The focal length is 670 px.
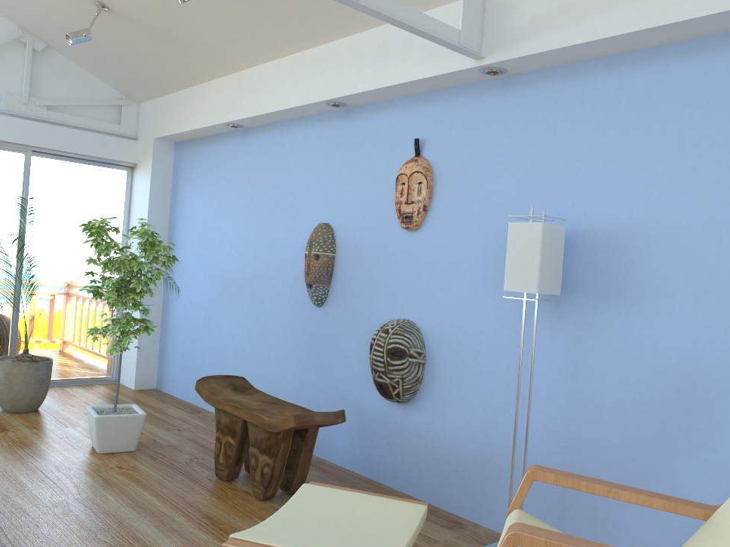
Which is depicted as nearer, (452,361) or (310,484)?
(310,484)

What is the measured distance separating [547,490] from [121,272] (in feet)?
9.18

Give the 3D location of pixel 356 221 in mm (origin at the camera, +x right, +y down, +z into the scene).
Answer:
(-53, -319, 4065)

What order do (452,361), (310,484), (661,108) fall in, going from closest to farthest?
(310,484), (661,108), (452,361)

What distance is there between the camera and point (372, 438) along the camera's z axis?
3859mm

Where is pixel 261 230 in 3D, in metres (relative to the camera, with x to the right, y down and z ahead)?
(-0.75, -0.31, 4.85)

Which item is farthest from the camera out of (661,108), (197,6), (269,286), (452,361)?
(269,286)

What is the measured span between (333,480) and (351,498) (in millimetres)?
1562

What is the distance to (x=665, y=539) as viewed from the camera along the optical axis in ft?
8.50

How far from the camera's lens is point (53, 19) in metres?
5.08

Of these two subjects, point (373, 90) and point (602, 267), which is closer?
point (602, 267)

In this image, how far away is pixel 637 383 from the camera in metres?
2.71

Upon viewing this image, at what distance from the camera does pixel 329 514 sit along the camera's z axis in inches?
85.2

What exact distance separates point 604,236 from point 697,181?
43 cm

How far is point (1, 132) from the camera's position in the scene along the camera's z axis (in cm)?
532

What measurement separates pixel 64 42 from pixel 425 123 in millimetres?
3427

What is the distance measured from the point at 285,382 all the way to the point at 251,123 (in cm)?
189

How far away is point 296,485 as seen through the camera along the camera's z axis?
3460mm

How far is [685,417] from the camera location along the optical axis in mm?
2559

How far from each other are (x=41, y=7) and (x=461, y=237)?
147 inches

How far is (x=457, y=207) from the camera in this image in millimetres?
3470

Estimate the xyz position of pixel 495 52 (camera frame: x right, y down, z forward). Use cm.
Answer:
(61, -103, 308)

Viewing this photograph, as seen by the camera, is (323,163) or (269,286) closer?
(323,163)
